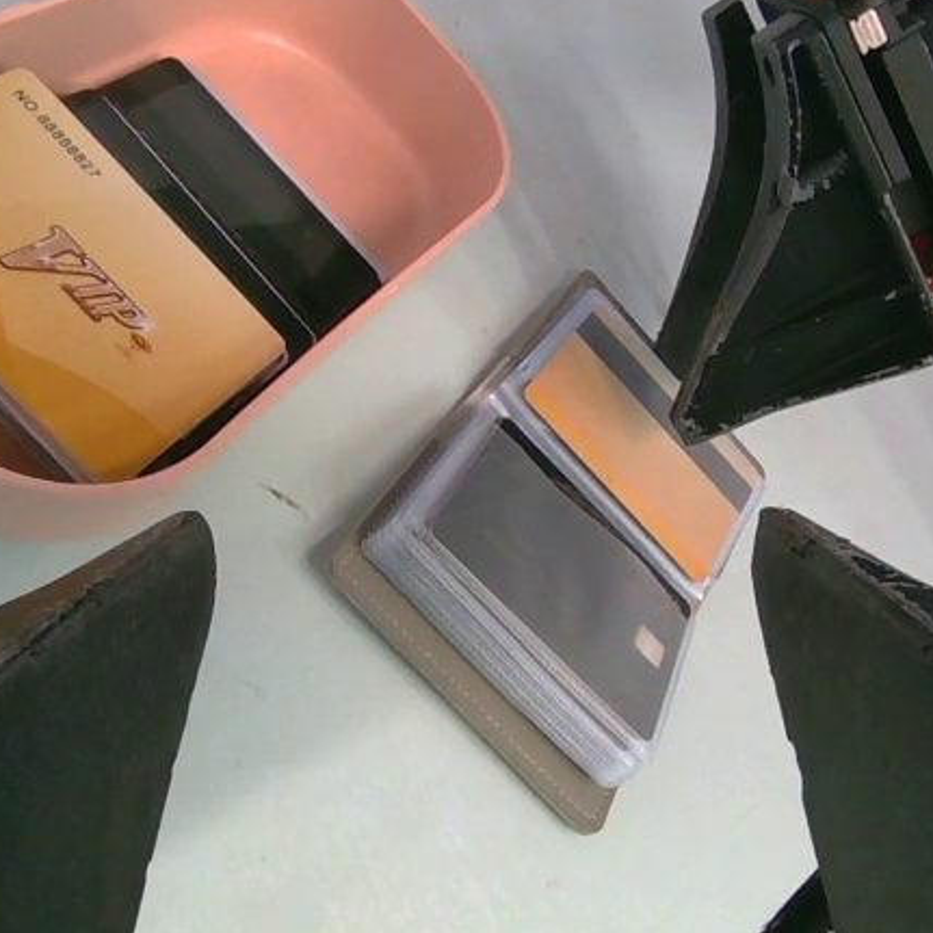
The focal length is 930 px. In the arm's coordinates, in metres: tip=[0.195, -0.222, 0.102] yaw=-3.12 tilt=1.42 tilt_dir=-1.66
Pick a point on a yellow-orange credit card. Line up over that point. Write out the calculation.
Yellow-orange credit card: pixel (5, 226)
Going straight down, the gripper lands at: (254, 663)
Offset right in the picture: about -0.076 m
Offset up in the picture: about 0.072 m
Picture right, in the arm's axes = (cos(yaw), sin(yaw)) = (cos(-3.12), sin(-3.12)) = (-1.000, -0.022)
Picture up, in the arm's axes = (-sin(yaw), cos(yaw)) = (0.022, -1.000)
Move = offset right * picture right + offset up * picture up = -0.076 * (-1.000, -0.022) + 0.072 * (0.022, -1.000) = (0.078, -0.070) m
Target = tip + move = (0.195, -0.222) + (0.078, -0.070) = (0.273, -0.292) m
Length of the move = sqrt(0.078^2 + (-0.070)^2) = 0.105 m
Lined up to begin with (within 0.02 m)? 0.105 >= 0.02, so no
